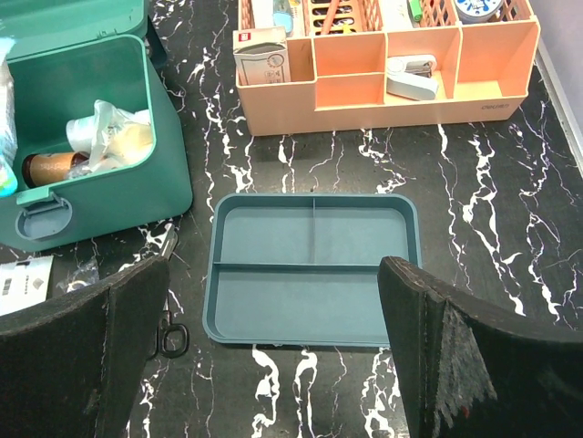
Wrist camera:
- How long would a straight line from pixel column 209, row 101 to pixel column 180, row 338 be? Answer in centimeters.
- Approx. 30.0 centimeters.
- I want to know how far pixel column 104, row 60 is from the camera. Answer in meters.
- Approx. 0.369 meters.
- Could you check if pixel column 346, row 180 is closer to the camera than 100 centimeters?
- Yes.
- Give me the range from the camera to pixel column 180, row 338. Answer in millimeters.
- Approx. 370 millimeters.
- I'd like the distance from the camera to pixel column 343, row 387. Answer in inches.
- Approx. 13.6 inches.
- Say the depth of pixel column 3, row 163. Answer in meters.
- Approx. 0.287 meters.
